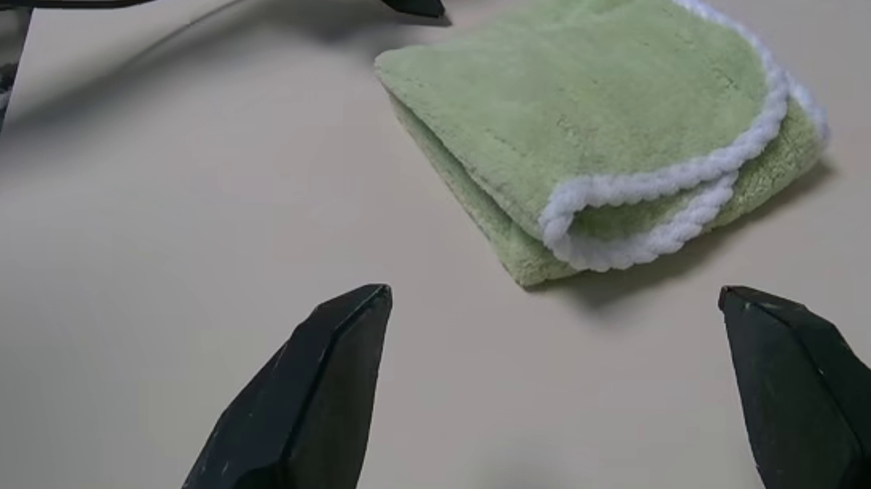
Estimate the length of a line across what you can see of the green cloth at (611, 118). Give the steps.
Actual size ≈ 13.5 cm
Edge pixels: (449, 184), (770, 55)
Size in pixels = √((770 - 449)² + (184 - 55)²) = 346 px
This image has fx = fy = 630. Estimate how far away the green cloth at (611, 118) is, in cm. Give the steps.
Depth = focal length · actual size / size in pixels = 630 · 13.5 / 346 = 24.6 cm
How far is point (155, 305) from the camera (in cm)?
23.0
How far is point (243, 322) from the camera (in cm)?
22.0
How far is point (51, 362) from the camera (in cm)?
21.5
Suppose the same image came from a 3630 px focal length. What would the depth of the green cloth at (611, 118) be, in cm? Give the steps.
Depth = focal length · actual size / size in pixels = 3630 · 13.5 / 346 = 141.6 cm
